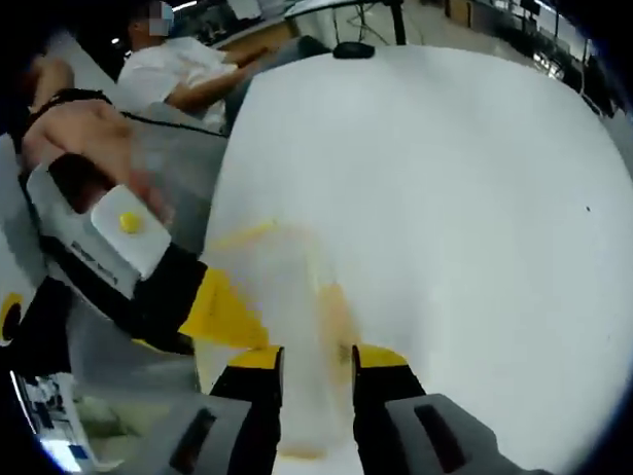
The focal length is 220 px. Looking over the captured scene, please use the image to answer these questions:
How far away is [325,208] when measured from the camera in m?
0.239

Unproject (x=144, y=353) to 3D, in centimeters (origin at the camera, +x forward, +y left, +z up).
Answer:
(18.0, 21.5, -14.3)

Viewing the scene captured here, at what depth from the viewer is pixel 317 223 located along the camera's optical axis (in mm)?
235

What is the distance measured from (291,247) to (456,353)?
0.659 ft

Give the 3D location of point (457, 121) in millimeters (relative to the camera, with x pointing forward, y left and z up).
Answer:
(236, -205, 170)

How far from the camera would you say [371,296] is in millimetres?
193

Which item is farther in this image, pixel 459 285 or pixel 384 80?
pixel 384 80

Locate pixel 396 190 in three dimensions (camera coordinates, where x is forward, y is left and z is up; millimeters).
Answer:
(223, -87, 51)

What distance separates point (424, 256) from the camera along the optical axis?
0.191 m

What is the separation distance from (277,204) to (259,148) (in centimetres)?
11.5

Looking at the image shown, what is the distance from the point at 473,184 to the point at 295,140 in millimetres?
244

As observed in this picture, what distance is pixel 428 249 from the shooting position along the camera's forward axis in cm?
19.2

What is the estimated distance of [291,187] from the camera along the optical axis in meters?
0.262

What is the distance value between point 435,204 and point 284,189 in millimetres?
177

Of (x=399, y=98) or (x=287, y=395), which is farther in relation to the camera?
(x=399, y=98)

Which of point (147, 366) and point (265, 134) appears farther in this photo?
point (265, 134)

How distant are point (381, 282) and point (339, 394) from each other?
11.7cm

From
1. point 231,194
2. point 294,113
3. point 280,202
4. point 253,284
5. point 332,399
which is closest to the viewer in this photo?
point 332,399

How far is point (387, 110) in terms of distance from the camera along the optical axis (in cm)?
27.3

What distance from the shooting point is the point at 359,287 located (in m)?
0.199

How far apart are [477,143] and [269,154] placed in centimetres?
29.6

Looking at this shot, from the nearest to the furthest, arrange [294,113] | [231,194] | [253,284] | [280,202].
[253,284], [280,202], [231,194], [294,113]

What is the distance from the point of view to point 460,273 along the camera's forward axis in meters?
0.174
